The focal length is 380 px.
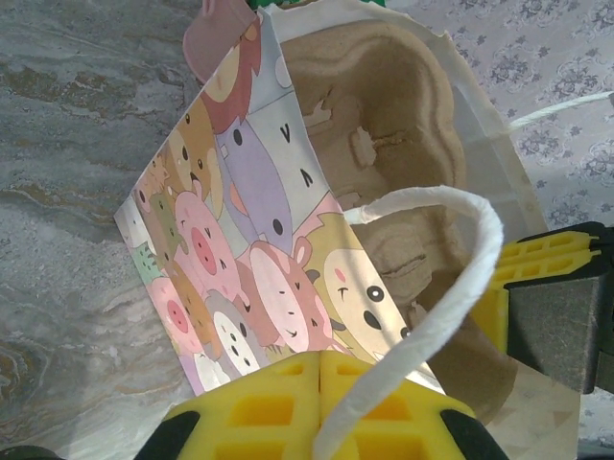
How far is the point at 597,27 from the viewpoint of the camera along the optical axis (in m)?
0.456

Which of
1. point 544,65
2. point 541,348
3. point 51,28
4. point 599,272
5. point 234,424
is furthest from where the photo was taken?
point 544,65

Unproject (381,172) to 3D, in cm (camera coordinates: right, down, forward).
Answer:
(3.6, -3.1, 19.7)

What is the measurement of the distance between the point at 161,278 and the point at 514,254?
24.1cm

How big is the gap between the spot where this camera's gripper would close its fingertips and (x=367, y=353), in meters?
0.048

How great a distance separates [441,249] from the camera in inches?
7.50

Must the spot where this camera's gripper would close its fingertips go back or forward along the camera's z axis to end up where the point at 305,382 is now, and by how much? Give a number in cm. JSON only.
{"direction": "back", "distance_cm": 2.0}

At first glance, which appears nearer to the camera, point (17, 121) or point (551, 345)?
point (551, 345)

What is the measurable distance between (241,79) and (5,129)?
261mm

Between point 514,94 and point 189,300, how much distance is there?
0.532m

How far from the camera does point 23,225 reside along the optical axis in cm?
28.1

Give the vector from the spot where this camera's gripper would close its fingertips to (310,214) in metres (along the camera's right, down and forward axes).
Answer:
(-0.002, -0.041, 0.042)

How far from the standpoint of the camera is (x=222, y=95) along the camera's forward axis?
148 mm

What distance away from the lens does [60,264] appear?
29.0 cm

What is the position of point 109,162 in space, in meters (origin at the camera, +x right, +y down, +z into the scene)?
(-0.178, -0.060, 0.329)

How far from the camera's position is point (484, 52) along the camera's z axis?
547mm

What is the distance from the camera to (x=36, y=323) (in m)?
0.273

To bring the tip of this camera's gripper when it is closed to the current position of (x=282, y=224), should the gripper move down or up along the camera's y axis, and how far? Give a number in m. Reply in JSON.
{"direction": "up", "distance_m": 0.037}

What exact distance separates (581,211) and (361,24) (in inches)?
21.12

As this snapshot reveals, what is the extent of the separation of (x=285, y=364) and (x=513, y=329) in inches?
5.15

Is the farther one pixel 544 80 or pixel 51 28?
pixel 544 80

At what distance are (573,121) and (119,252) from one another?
577 millimetres

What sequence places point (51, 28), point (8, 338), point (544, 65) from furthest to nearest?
point (544, 65) → point (51, 28) → point (8, 338)

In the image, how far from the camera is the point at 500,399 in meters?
0.186

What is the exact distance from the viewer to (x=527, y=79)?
524mm

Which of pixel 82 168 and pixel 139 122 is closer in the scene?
pixel 82 168

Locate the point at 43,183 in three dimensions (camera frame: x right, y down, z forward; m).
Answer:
(-0.213, -0.037, 0.295)
